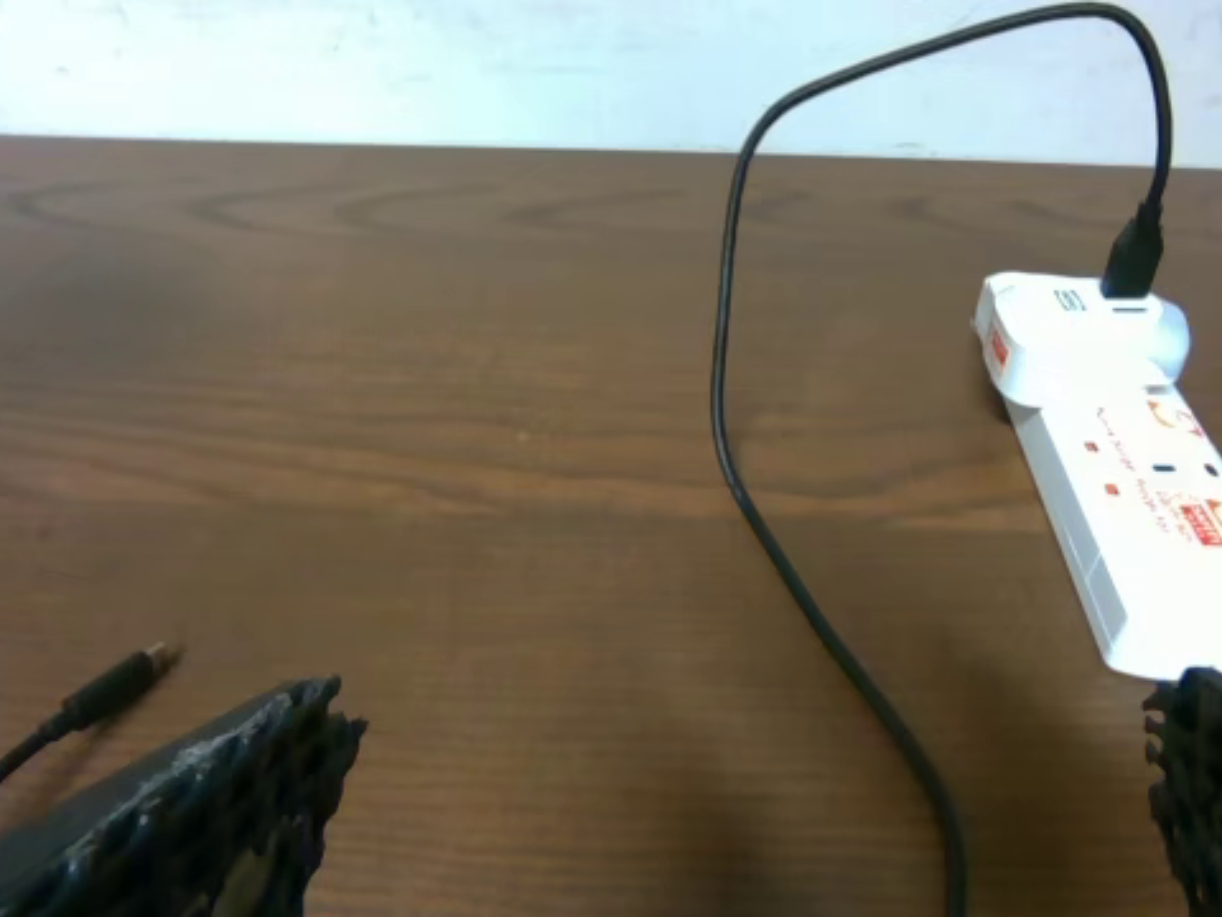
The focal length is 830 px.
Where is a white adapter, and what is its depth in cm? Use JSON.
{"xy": [1195, 599], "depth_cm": 23.5}
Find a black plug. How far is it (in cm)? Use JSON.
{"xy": [1139, 245], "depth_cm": 29.6}
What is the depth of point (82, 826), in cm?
6.5
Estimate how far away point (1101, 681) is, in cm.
24.5
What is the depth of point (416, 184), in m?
0.522
